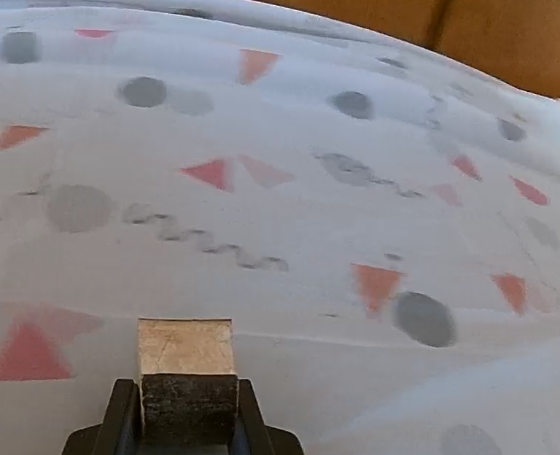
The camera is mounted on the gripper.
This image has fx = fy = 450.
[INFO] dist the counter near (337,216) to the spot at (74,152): 130mm
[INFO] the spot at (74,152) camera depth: 199mm
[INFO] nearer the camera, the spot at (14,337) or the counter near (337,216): the spot at (14,337)
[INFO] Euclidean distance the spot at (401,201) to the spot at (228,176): 95mm
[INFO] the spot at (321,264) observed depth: 186mm
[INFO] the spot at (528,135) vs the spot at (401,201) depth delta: 81mm
